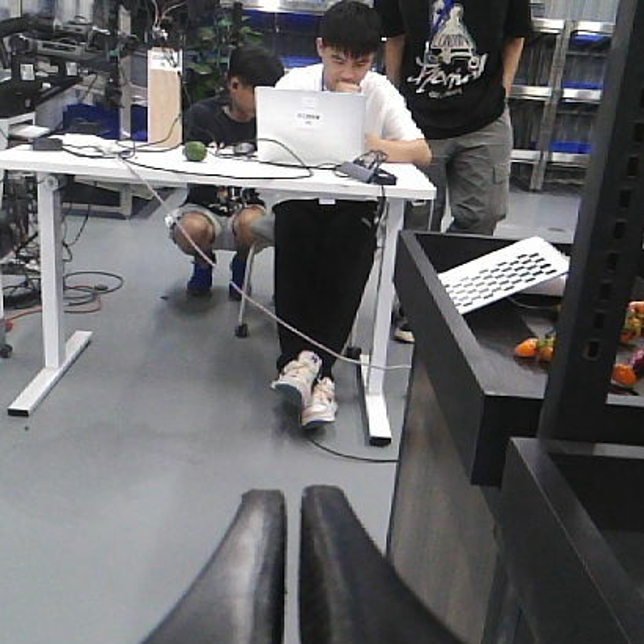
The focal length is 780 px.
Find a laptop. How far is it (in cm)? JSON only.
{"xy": [311, 128], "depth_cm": 222.0}
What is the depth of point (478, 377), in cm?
81.0
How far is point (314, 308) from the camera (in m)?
2.558
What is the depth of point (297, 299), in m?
2.591
